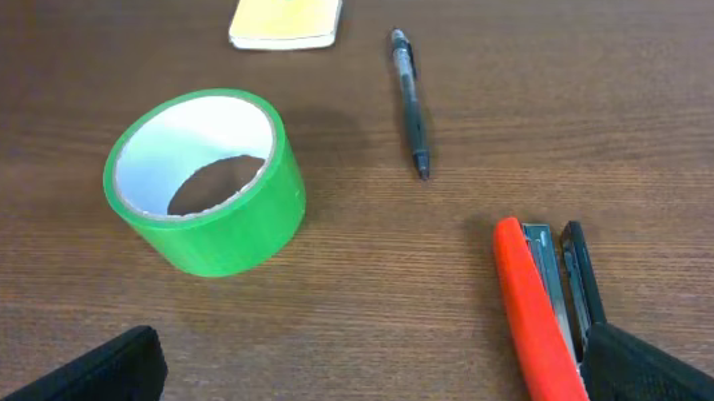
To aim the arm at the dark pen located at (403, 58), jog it 0.017 metres to the right and 0.024 metres up.
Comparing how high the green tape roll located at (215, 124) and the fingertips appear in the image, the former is higher.
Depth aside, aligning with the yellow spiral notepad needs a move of 0.073 metres to the left and 0.052 metres up.
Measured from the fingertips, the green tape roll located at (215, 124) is 0.191 metres away.
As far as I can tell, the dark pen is 0.307 metres from the camera.
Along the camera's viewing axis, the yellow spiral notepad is 0.346 metres out.
